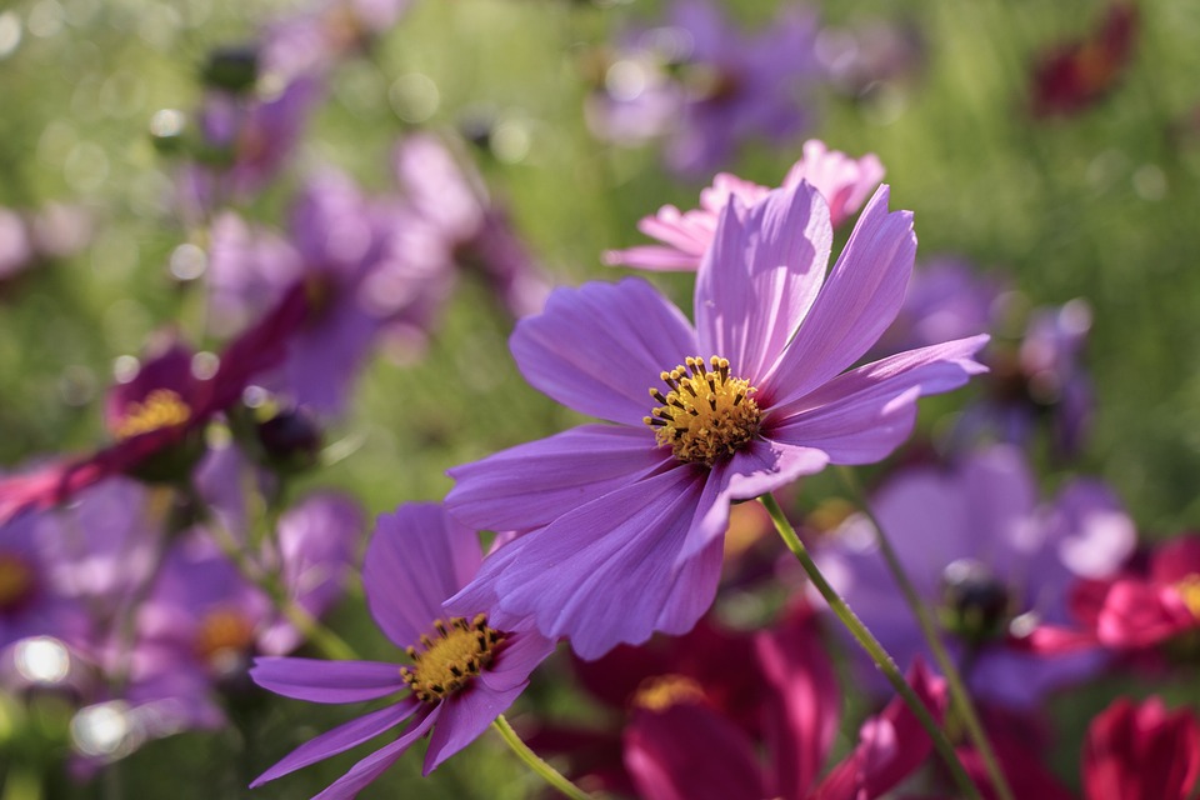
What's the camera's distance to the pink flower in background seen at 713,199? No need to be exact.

It's about 29cm away.

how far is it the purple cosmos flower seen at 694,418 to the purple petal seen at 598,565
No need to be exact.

About 3cm apart.

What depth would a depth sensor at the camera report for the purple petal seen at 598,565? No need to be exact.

It's roughly 25cm from the lens.

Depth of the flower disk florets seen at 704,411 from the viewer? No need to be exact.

About 27cm.

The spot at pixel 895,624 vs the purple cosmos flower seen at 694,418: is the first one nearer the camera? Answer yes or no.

No

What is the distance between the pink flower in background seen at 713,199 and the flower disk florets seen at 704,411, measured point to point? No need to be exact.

I'd say 4cm.

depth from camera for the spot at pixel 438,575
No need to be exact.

Somewhere near 27cm.

